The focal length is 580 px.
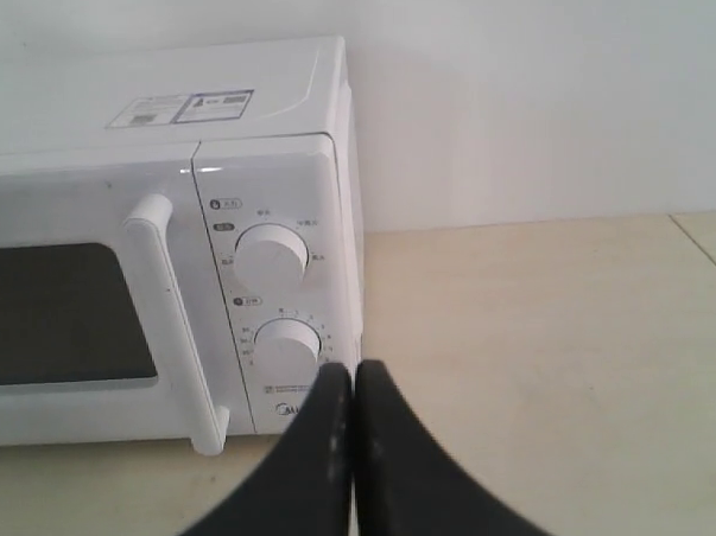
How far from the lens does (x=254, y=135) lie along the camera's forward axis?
1.149 ft

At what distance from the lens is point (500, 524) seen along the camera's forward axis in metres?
0.066

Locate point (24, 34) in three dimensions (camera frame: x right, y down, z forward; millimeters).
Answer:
(-347, -243, 602)

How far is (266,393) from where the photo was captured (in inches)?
17.44

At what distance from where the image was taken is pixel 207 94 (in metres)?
0.433

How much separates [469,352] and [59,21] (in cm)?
53.0

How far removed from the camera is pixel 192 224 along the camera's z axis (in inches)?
13.99

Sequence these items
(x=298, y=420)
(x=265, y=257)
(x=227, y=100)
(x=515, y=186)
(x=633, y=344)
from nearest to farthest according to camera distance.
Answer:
(x=298, y=420) < (x=265, y=257) < (x=227, y=100) < (x=633, y=344) < (x=515, y=186)

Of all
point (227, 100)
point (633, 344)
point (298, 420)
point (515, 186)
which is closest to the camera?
point (298, 420)

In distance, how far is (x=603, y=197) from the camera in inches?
28.15

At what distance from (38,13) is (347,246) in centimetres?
44.5

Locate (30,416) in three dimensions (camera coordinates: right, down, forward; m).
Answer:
(-0.255, 0.116, 0.462)

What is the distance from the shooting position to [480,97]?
63.9 centimetres

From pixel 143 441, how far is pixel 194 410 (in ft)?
0.360

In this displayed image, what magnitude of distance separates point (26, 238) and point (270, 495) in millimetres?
353

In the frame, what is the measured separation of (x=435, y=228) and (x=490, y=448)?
342 mm

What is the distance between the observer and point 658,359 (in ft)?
1.746

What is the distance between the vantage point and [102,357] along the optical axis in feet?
1.428

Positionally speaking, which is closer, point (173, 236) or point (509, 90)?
point (173, 236)

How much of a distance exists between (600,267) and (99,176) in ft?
1.742

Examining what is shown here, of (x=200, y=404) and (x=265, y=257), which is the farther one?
(x=200, y=404)

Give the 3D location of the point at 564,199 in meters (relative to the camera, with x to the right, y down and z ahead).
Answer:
(0.253, -0.084, 0.718)

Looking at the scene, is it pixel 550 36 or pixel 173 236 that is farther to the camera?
pixel 550 36
